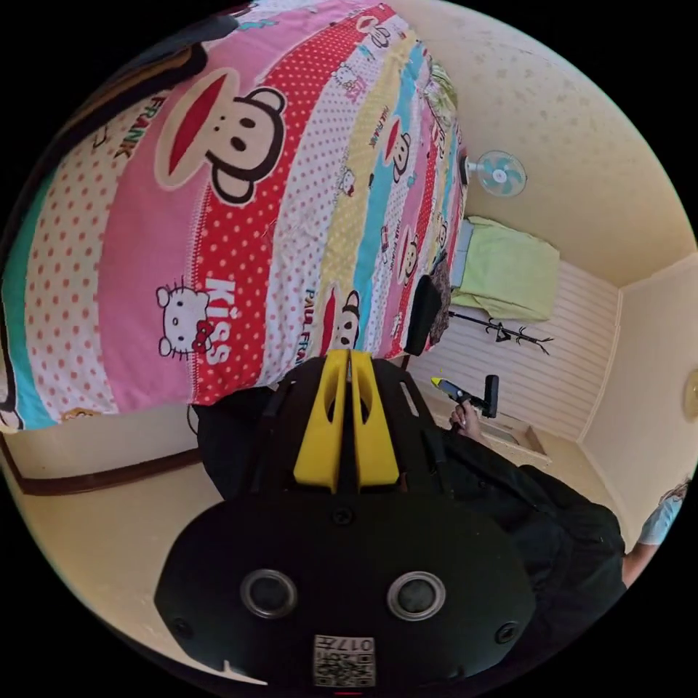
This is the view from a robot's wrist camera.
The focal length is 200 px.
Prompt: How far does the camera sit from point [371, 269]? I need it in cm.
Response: 52.3

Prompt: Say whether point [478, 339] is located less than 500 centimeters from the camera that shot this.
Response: Yes

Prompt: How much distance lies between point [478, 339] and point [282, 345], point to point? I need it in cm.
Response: 268.8

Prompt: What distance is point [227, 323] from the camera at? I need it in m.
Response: 0.246

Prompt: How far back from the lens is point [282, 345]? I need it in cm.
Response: 34.0

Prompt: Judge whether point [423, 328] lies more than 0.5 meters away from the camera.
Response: Yes

